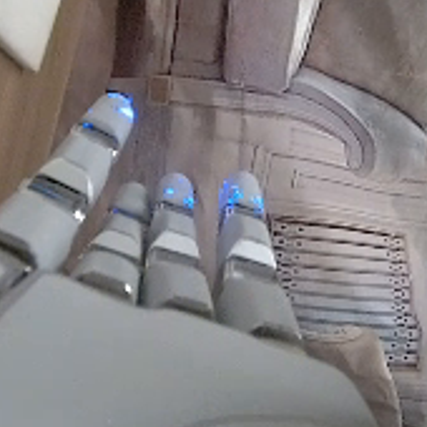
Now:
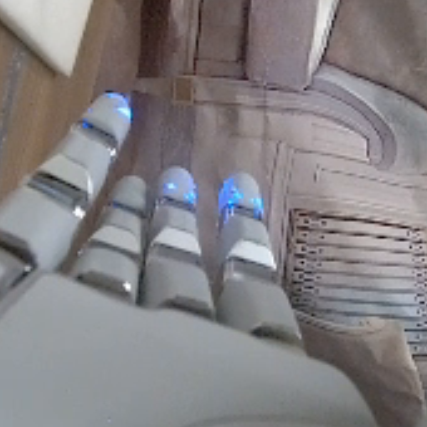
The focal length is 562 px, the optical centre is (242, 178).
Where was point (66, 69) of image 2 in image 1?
[34, 66]
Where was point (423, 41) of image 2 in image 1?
[404, 46]
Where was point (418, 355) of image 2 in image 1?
[393, 365]
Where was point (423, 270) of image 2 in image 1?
[400, 277]
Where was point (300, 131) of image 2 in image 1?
[278, 135]
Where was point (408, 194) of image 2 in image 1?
[387, 201]
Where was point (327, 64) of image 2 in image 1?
[307, 66]
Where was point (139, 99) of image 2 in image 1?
hidden
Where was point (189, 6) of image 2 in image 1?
[166, 3]
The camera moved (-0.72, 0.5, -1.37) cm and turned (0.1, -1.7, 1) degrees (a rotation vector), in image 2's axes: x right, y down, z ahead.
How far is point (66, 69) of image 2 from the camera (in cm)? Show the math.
In image 1: (34, 66)
Lens distortion: small, but non-square pixels can throw off triangulation
Depth ≈ 42.0 cm
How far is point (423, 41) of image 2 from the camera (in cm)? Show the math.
In image 1: (404, 46)
Lens distortion: small, but non-square pixels can throw off triangulation
Depth ≈ 61.0 cm
